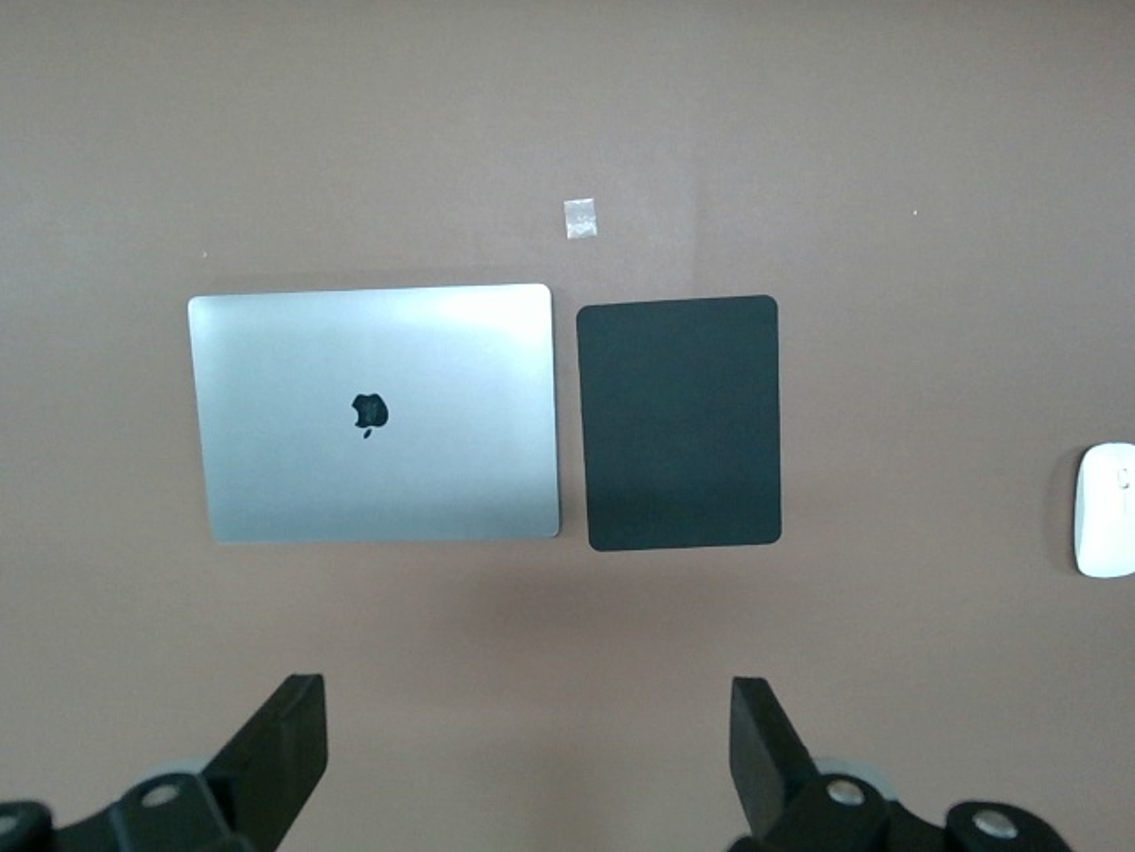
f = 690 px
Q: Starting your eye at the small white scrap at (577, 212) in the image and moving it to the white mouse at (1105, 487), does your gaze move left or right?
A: right
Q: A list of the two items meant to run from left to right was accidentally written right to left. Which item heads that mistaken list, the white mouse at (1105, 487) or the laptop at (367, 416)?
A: the white mouse
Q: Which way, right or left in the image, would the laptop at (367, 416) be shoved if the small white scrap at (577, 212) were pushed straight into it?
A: left
